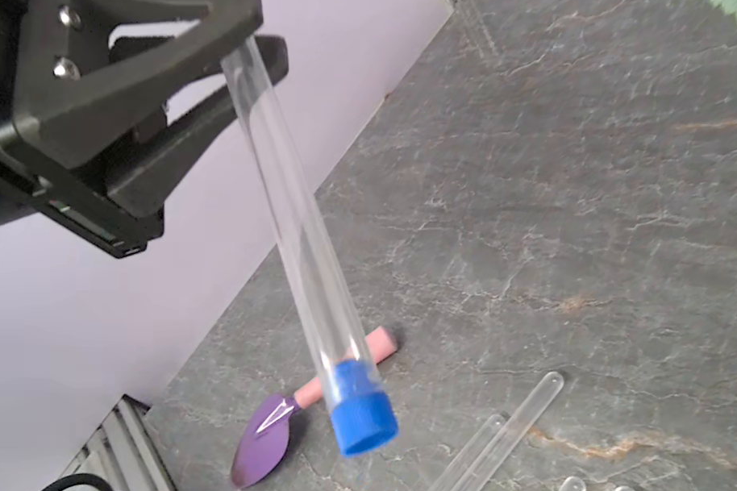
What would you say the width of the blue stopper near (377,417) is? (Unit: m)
0.013
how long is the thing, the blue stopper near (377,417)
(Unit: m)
0.019
